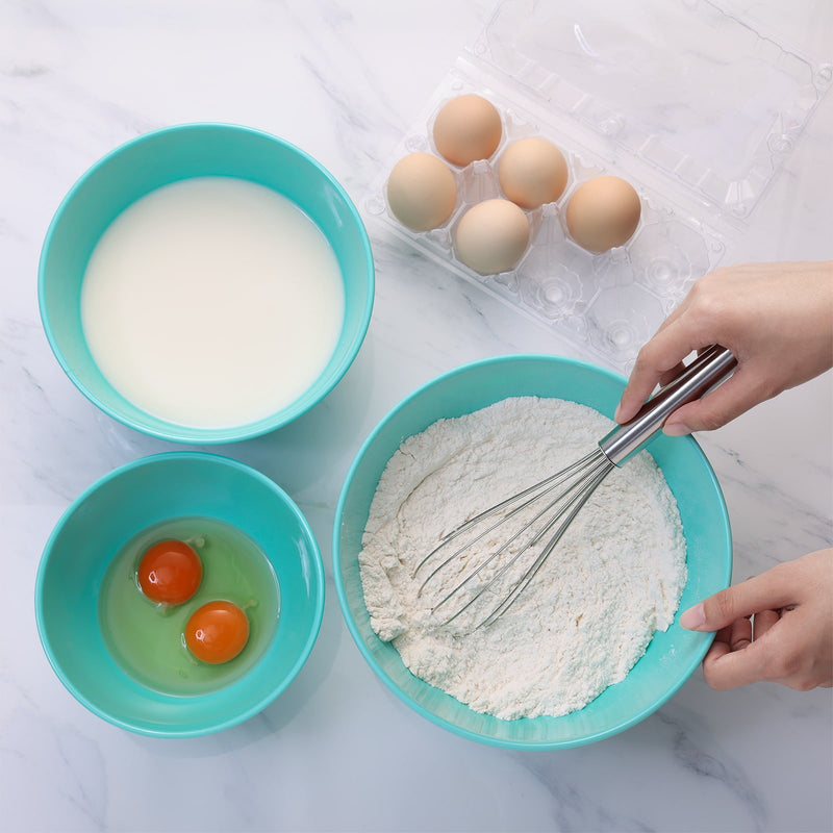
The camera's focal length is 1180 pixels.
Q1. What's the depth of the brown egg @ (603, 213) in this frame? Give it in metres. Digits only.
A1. 0.741

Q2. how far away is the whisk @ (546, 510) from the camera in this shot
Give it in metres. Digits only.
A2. 0.719

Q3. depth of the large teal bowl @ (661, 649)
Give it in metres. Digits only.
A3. 0.726

